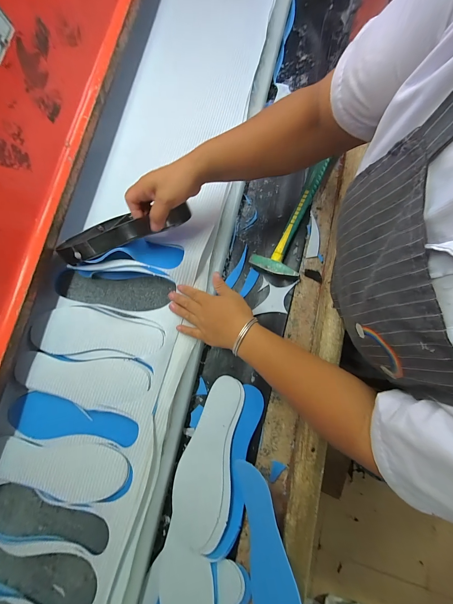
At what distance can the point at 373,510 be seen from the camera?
1180 mm

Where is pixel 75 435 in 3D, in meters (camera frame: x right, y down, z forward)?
(-0.268, 0.236, 0.426)

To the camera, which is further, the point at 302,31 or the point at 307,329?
the point at 302,31

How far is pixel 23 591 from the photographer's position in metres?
0.39

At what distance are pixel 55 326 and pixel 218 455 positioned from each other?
1.262 feet

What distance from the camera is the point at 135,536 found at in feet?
1.26

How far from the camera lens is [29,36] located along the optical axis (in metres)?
0.35

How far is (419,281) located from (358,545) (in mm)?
1557

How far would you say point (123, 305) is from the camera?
18.55 inches

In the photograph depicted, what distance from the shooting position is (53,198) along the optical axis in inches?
16.88

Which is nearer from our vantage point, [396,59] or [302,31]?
[396,59]

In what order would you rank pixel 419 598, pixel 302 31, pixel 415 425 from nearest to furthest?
1. pixel 415 425
2. pixel 302 31
3. pixel 419 598

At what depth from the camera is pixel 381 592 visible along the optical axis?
103.6 cm

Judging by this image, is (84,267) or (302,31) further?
(302,31)

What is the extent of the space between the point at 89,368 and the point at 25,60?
19.21 inches

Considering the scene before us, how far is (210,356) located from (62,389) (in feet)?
0.89

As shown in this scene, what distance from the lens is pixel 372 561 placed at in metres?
1.08

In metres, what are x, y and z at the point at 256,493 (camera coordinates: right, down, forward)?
(0.048, 0.299, 0.376)

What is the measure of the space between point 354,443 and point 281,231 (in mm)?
376

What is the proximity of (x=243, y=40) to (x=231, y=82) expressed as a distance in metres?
0.09

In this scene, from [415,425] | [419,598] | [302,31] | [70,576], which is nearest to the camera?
[415,425]

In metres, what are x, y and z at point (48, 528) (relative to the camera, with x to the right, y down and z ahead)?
(-0.304, 0.385, 0.410)

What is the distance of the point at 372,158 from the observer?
0.809 ft
